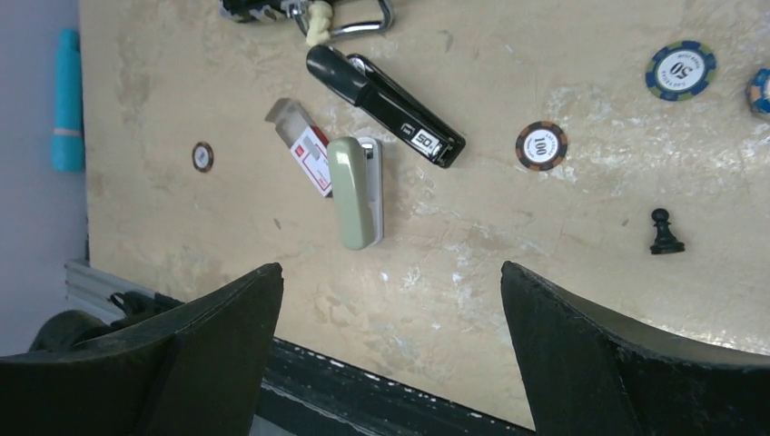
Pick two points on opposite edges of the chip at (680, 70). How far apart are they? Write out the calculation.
Real span ≈ 3.9 cm
Opposite edges: (668, 46), (693, 95)
Apparent span = sqrt((693 - 668)^2 + (95 - 46)^2) = 55 px
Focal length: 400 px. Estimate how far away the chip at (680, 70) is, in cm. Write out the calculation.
Depth = focal length * real span / apparent span = 400 * 3.9 / 55 = 28.4 cm
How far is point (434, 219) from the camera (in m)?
0.370
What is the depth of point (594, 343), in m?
0.080
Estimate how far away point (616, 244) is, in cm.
30.1
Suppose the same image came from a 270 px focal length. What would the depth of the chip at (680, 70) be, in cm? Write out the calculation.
Depth = focal length * real span / apparent span = 270 * 3.9 / 55 = 19.1 cm
